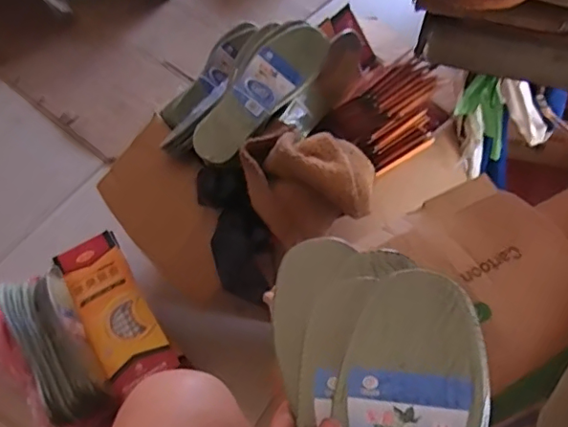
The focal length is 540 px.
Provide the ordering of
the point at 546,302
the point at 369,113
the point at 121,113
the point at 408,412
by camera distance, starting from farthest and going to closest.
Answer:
the point at 121,113 > the point at 369,113 > the point at 546,302 > the point at 408,412

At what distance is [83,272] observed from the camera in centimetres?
92.4

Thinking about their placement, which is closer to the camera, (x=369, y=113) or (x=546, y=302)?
(x=546, y=302)

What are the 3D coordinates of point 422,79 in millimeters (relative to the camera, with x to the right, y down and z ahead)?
(185, -179, 728)

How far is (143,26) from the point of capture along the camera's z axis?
145.9 cm

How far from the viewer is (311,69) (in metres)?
0.74

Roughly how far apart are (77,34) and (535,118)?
1224 mm

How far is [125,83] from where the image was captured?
1315 mm

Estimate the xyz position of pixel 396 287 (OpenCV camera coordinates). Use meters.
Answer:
(0.073, 0.048, 0.352)

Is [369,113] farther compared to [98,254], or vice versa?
[98,254]

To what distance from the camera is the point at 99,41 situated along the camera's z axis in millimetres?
1453

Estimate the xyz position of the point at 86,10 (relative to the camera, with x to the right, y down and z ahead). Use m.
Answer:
(-0.526, -0.541, 1.448)

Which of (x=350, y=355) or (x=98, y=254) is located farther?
(x=98, y=254)

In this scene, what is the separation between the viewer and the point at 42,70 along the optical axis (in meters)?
1.40

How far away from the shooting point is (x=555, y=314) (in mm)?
442

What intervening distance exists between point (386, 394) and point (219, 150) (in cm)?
45.5

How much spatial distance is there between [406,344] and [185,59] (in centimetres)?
131.9

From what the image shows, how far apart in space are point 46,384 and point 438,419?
64.5 cm

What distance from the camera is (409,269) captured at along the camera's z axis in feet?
1.17

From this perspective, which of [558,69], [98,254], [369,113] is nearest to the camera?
[558,69]

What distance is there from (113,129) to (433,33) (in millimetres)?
1186

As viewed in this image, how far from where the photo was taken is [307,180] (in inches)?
25.07

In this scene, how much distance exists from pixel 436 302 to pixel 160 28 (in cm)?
133.1
